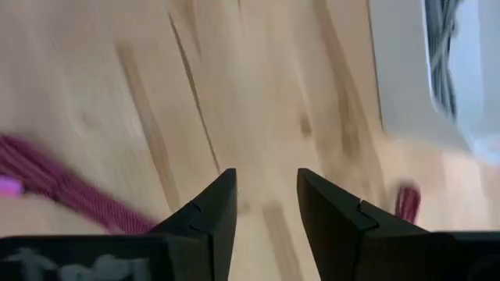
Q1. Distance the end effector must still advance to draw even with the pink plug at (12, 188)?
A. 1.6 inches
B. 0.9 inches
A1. A. 1.6 inches

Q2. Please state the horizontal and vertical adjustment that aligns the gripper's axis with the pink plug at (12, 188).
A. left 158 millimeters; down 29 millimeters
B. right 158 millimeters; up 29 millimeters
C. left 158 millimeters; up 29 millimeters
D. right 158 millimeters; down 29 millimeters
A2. A. left 158 millimeters; down 29 millimeters

